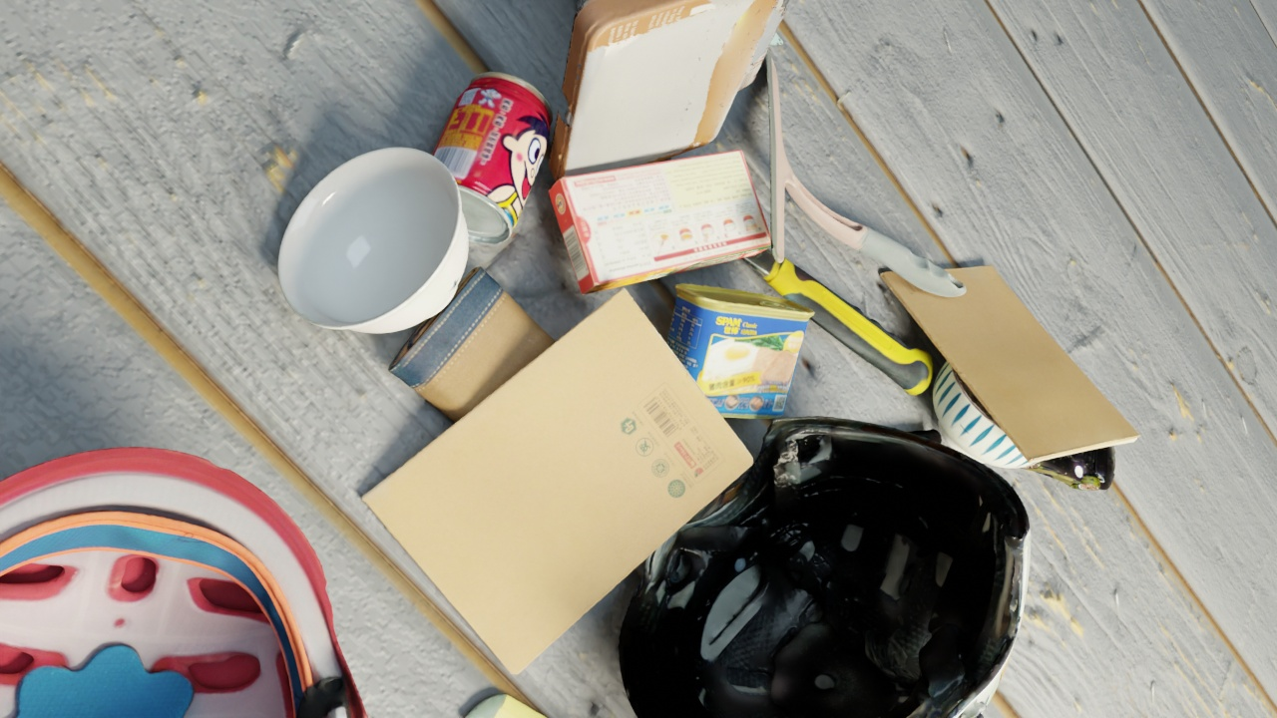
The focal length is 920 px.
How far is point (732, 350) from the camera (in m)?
0.631
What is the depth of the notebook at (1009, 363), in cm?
79.5
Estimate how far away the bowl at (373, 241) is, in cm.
54.4
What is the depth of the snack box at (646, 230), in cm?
64.5
